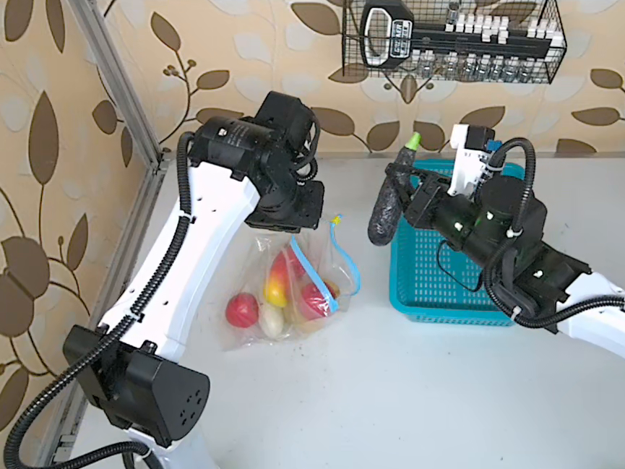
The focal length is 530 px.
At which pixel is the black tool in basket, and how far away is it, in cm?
(387, 26), 83.6 cm
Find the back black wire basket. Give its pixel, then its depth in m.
(432, 18), 0.873 m
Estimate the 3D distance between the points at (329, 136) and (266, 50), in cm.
25.0
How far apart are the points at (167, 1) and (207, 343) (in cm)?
62.2
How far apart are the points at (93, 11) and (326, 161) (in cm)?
53.6
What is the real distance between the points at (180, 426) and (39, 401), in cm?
13.3
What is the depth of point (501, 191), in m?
0.57
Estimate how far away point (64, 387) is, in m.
0.41
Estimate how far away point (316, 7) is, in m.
0.98
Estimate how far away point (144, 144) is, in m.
1.21
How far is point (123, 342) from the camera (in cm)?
44.4
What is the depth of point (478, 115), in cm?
117.3
